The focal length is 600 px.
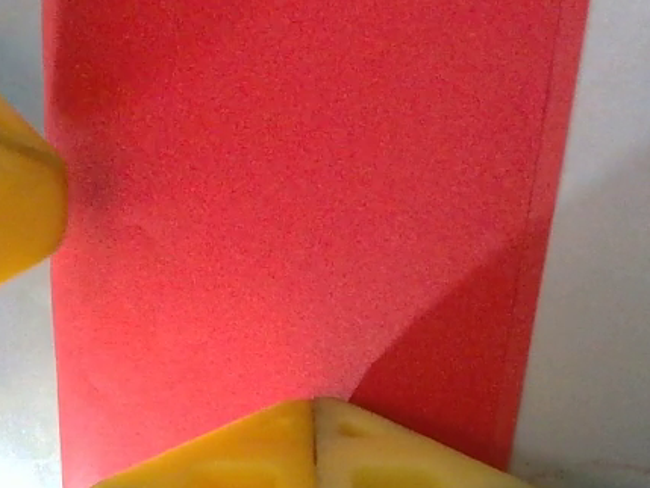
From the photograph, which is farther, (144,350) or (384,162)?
(144,350)

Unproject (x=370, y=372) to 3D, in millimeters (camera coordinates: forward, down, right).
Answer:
(89, 19, 7)

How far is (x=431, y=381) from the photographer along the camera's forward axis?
3.25 inches

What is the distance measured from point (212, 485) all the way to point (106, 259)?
6.5 cm

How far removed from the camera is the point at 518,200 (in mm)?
71

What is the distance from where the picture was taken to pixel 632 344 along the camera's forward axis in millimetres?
67

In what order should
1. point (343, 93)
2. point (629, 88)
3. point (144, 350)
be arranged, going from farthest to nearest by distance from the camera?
point (144, 350) > point (343, 93) > point (629, 88)

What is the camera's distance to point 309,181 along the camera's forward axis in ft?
0.291

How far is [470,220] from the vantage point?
75mm

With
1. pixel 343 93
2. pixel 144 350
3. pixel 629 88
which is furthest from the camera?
pixel 144 350

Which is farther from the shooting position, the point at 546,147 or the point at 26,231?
the point at 26,231

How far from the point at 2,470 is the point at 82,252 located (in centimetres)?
9.1

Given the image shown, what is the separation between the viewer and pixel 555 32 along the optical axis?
6.5 cm

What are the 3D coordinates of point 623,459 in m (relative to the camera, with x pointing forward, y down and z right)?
(0.070, 0.025, 0.034)

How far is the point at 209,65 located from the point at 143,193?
3.0cm

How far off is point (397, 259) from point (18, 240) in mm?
61

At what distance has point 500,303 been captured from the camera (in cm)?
7.5

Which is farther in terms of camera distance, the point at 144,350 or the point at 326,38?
the point at 144,350

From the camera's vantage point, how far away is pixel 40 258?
0.100m

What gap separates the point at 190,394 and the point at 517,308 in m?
0.068

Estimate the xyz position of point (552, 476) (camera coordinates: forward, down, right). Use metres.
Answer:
(0.075, 0.029, 0.028)

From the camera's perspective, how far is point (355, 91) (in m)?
0.081
